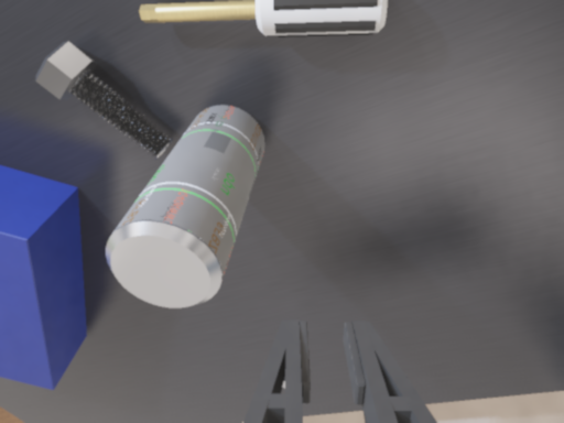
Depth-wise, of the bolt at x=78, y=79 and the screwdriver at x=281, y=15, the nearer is the screwdriver.
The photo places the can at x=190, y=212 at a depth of 6.7 inches.
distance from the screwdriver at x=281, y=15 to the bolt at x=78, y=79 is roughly 5.2 inches
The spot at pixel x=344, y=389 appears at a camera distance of 18.0 inches.
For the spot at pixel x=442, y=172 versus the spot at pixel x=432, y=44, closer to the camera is the spot at pixel x=432, y=44.
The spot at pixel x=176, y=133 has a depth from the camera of 11.1 inches.
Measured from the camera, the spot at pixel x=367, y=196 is 11.6 inches away.
